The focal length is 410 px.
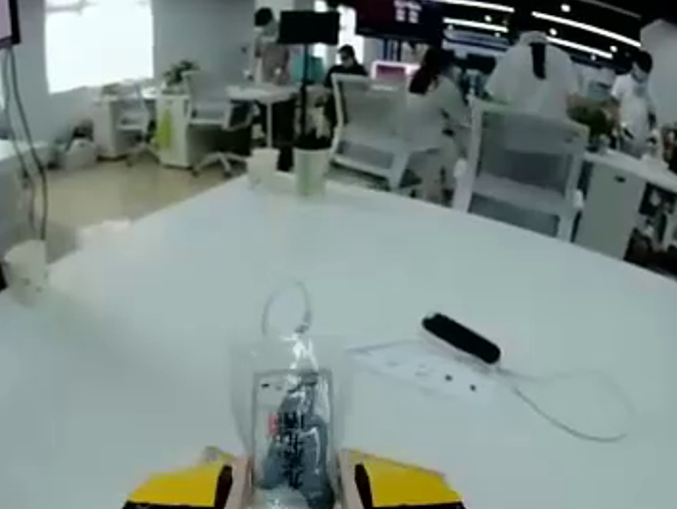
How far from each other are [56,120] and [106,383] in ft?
16.079

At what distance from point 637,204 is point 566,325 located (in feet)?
7.463

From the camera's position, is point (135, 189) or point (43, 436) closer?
point (43, 436)

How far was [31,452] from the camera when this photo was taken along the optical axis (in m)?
0.289

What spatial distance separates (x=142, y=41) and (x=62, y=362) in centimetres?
554.6

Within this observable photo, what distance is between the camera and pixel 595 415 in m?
0.402

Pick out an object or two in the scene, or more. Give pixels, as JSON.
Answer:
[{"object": "small clear packet", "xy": [292, 425]}]

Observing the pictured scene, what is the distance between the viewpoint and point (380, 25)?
241.7 cm

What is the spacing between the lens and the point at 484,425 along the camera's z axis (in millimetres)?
394

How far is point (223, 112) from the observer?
346.2 centimetres

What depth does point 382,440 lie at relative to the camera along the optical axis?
14.66 inches

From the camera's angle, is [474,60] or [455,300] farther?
[474,60]

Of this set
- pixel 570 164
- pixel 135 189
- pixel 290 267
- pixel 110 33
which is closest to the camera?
pixel 290 267

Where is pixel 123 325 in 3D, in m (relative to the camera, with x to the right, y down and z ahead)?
(-0.291, 0.095, 0.492)

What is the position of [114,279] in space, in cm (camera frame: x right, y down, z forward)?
(-36.6, 3.8, 59.3)

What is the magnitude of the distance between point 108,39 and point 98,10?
0.435m

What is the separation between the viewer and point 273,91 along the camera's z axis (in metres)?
3.735

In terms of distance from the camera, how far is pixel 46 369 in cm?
39.5
